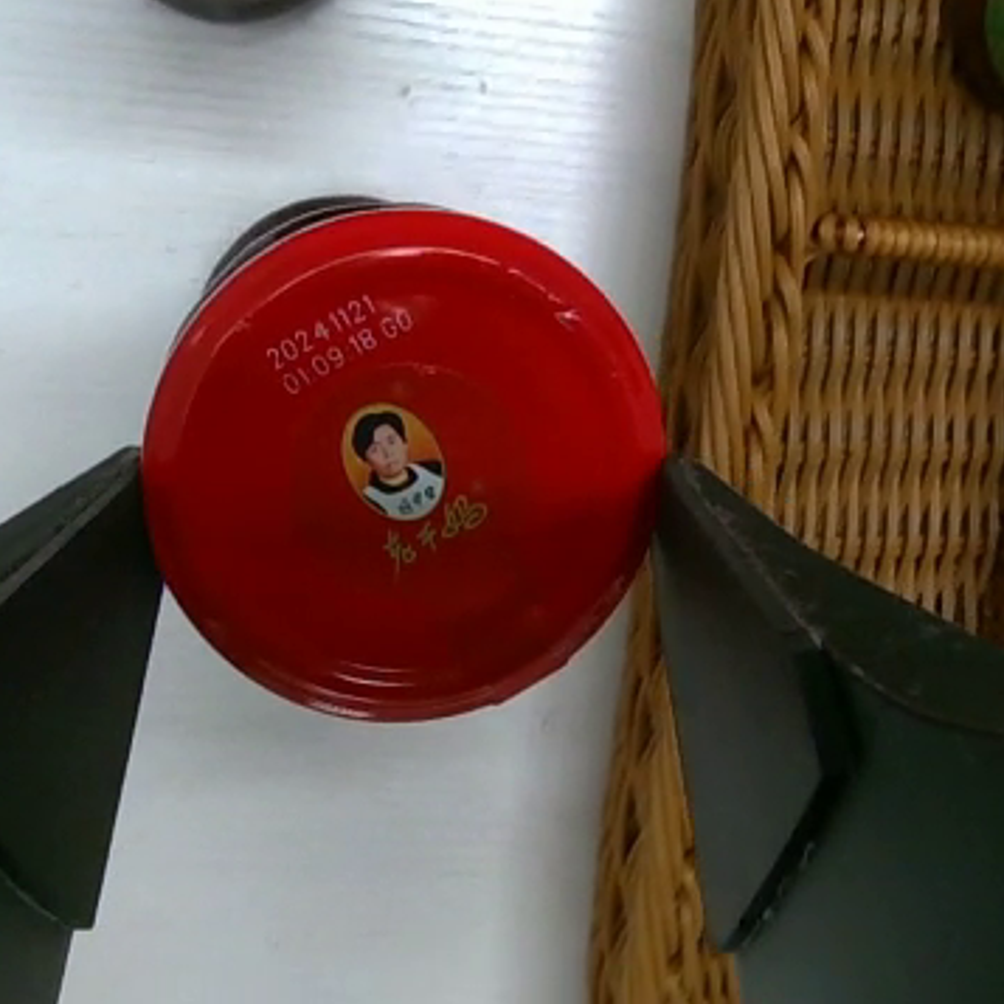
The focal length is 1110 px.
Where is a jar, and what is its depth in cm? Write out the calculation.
Pixel: (403, 431)
Endpoints: (317, 706), (487, 223)
Size in the image = sqrt((487 - 317)^2 + (706 - 223)^2) = 512 px
Physical size: about 5.9 cm
Depth = focal length * physical size / size in the image = 1110 * 5.9 / 512 = 12.8 cm
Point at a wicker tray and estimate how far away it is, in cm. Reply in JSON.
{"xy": [960, 324], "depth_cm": 28.4}
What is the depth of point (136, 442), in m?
0.271
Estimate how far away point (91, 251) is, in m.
0.261
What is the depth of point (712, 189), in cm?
25.1
